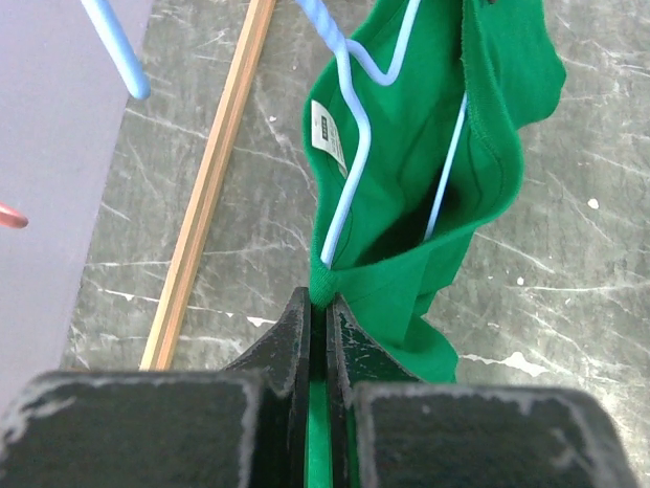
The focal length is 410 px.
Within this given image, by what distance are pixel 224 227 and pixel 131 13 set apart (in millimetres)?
380

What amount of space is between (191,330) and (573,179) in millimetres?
470

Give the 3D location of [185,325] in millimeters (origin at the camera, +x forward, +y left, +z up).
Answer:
(518, 177, -103)

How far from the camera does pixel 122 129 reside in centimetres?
61.7

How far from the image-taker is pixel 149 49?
63.5 cm

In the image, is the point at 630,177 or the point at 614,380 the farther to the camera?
the point at 630,177

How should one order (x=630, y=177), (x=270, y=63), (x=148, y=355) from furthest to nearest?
(x=270, y=63)
(x=148, y=355)
(x=630, y=177)

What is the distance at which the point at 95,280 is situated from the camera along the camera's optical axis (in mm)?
574

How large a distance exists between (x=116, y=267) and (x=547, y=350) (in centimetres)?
54.2

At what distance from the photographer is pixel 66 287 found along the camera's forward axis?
0.566 m

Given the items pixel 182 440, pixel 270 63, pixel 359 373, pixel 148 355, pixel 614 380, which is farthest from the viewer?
pixel 270 63

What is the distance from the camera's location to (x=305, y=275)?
0.486m

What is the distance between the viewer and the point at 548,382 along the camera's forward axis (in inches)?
15.40

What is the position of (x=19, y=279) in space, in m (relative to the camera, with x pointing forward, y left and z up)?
(0.505, 0.381, -0.044)

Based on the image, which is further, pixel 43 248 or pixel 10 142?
pixel 43 248

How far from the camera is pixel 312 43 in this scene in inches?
21.64

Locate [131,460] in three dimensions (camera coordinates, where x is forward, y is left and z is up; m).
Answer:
(0.030, 0.014, -0.016)

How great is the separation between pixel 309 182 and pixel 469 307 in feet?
0.776

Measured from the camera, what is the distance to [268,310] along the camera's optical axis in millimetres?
490

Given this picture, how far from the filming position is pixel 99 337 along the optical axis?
55.3cm

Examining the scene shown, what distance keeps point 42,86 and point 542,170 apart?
0.599 m

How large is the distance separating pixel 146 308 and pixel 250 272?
0.158 metres

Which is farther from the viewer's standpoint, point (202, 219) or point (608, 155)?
point (202, 219)
